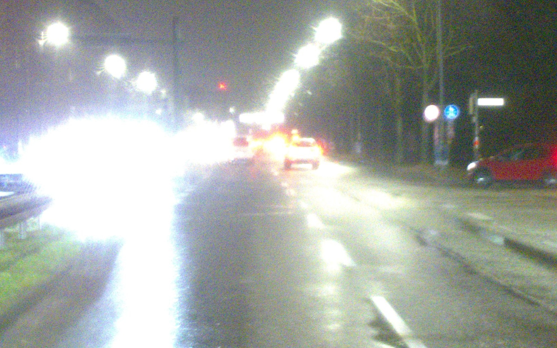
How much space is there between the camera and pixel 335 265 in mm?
14624

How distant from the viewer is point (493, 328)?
32.1 ft

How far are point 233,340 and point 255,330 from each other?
0.51 meters

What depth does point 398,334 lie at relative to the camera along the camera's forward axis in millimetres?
9497

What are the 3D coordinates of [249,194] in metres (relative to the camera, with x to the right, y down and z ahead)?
(-1.06, 0.74, 42.25)

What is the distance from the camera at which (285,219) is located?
72.3 ft

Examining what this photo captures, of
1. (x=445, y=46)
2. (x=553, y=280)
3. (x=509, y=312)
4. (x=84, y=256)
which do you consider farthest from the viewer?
(x=445, y=46)

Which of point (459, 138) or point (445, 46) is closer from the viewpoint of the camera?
point (459, 138)

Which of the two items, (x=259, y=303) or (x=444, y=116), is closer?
(x=259, y=303)

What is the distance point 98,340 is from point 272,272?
489 cm

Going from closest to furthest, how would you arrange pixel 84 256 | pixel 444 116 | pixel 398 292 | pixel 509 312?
pixel 509 312 → pixel 398 292 → pixel 84 256 → pixel 444 116

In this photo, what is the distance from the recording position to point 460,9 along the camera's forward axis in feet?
190

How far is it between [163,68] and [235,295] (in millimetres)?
30803

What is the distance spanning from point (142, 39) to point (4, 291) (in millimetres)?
35674

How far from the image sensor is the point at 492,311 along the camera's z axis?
35.4 feet

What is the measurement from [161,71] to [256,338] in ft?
110

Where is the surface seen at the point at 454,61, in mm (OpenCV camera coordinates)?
(7949, -5090, 52770)

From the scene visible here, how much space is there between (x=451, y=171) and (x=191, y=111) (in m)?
13.8

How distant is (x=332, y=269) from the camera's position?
1398 cm

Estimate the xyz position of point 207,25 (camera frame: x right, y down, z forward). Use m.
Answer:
(-2.57, -5.33, 42.04)

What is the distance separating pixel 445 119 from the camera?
5287cm

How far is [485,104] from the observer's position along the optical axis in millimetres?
45925

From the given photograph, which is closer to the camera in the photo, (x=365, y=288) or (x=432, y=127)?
(x=365, y=288)
